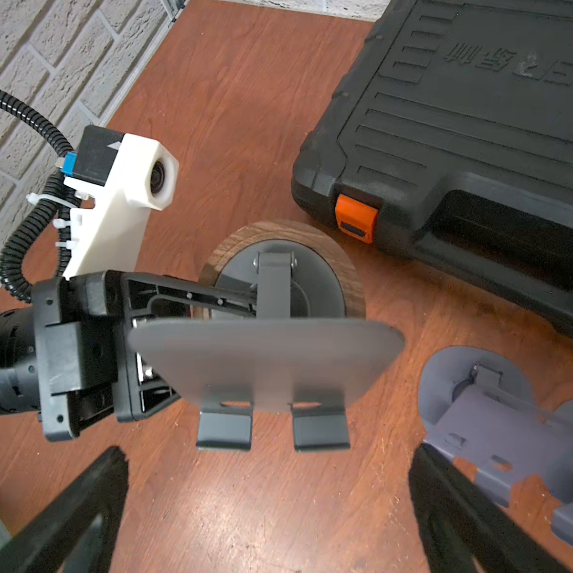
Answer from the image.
Question: How far must the arm move sideways so the gripper is aligned with the black case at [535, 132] in inches? Round it. Answer in JSON. Count left as positive.
Answer: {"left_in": -8}

Question: I'm the arm. In my wrist camera, how far is the black case above or below where I'm pointing in inches? Round it. Answer in JSON. Use signs: + is up.
Answer: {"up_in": 3}

Question: From the fingertips, how far forward (along the gripper axis) is the black case in inches? Round it. Answer in JSON.
Answer: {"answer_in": 8}

